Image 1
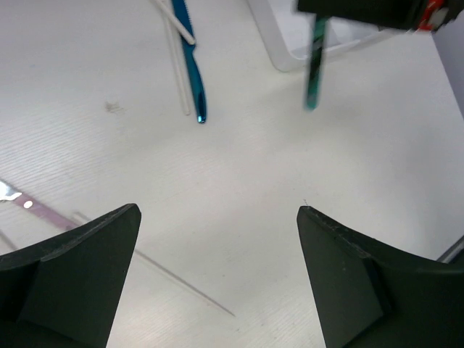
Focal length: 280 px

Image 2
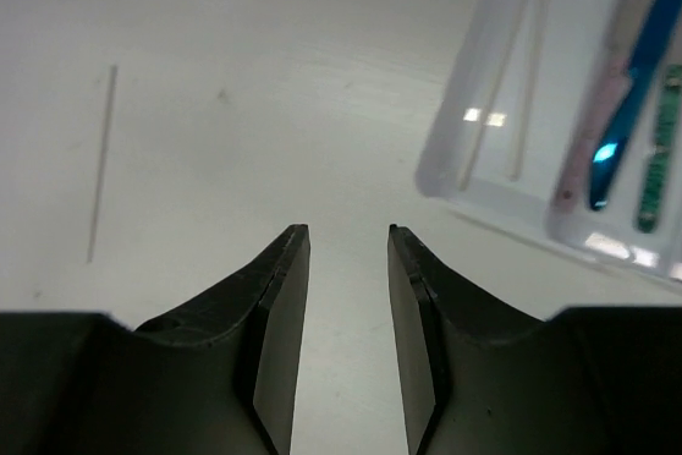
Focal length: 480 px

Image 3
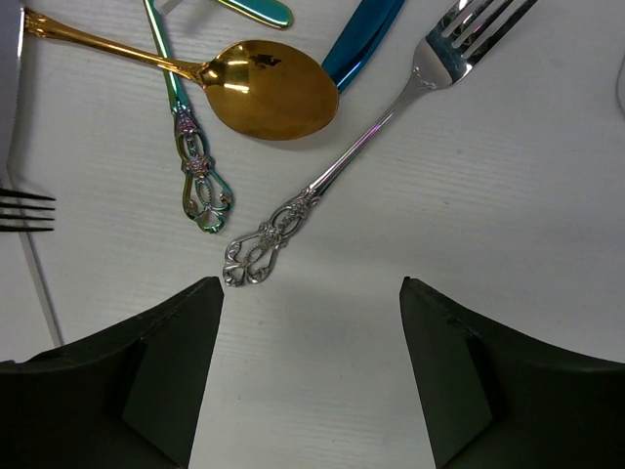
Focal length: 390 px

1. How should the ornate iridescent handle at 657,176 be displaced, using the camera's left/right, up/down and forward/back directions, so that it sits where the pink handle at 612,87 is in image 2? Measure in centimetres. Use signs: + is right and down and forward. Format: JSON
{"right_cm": -1.9, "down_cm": -6.3, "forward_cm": 1.9}
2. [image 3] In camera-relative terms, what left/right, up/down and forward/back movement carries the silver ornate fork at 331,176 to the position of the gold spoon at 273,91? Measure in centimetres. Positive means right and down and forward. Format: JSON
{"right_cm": -2.6, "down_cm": -3.2, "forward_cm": -2.9}
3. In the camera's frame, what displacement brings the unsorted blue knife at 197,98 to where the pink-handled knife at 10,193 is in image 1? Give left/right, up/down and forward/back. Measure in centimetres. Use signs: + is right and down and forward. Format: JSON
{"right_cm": -18.2, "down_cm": 11.8, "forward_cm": -7.8}
